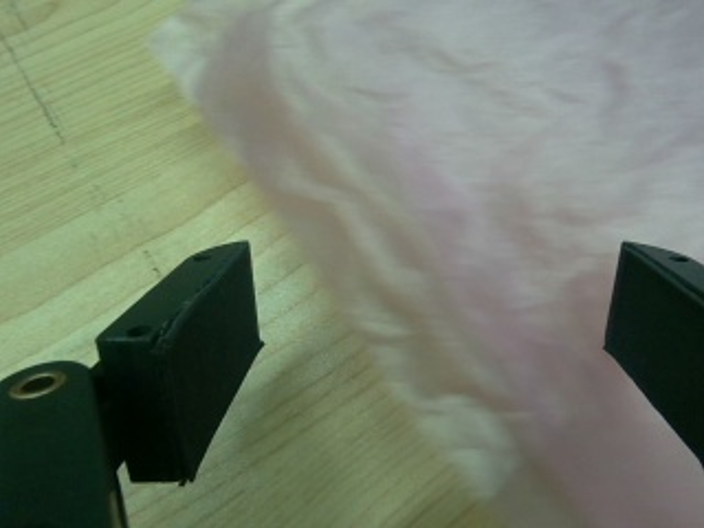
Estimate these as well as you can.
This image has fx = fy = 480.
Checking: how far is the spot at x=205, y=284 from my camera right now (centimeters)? 7.7
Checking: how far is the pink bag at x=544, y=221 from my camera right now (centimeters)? 12.8
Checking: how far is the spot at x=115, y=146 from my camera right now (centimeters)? 14.9
